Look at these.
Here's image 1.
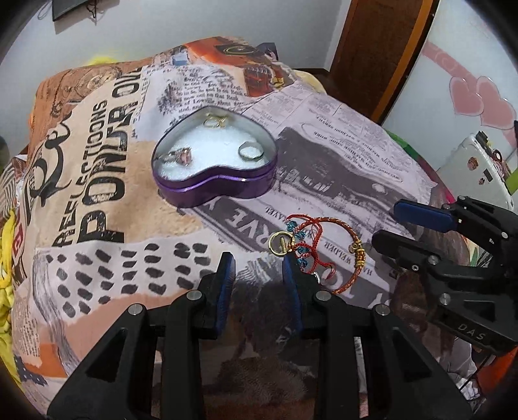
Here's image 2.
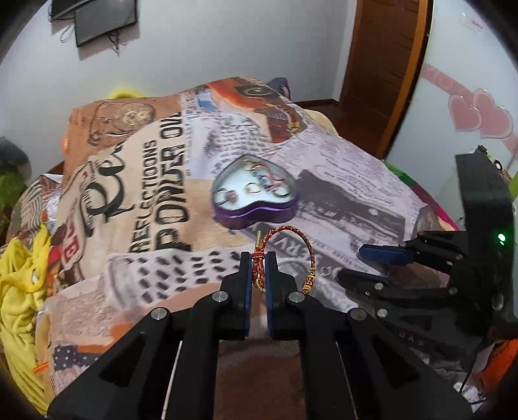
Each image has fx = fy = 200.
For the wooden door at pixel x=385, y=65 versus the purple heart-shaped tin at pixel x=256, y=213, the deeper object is the wooden door.
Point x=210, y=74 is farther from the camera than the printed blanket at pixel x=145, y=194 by 92.5 cm.
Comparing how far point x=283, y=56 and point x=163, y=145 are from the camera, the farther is point x=283, y=56.
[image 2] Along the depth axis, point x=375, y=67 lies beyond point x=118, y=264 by 113.6 cm.
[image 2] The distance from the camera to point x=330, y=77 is 169.4 cm.
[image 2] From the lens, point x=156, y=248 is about 17.1 cm away.
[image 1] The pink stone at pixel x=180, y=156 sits 14.9 cm from the camera.
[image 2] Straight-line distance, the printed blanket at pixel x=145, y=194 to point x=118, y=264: 12.0 cm.
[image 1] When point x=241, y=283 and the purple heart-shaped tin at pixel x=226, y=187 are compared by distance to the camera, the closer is point x=241, y=283.
